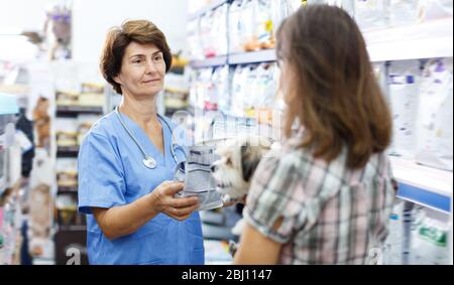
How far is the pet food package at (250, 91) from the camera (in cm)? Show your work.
Endpoints: (250, 66), (250, 117)
Actual size: about 18.6 cm
Size in pixels = 117 - 66 = 51 px
Focal length: about 1330 px
Distance = focal length * actual size / size in pixels = 1330 * 18.6 / 51 = 485.1 cm
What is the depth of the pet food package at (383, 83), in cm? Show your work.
Endpoints: (385, 62), (387, 101)
Actual size: about 11.2 cm
Size in pixels = sqrt((387 - 385)^2 + (101 - 62)^2) = 39 px
Distance = focal length * actual size / size in pixels = 1330 * 11.2 / 39 = 381.9 cm
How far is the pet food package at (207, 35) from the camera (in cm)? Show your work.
Endpoints: (204, 14), (209, 57)
Actual size: about 18.4 cm
Size in pixels = sqrt((209 - 204)^2 + (57 - 14)^2) = 43 px
Distance = focal length * actual size / size in pixels = 1330 * 18.4 / 43 = 569.1 cm
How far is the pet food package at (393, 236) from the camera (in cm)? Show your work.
Endpoints: (396, 200), (394, 264)
Actual size: about 17.8 cm
Size in pixels = sqrt((396 - 394)^2 + (264 - 200)^2) = 64 px
Distance = focal length * actual size / size in pixels = 1330 * 17.8 / 64 = 369.9 cm
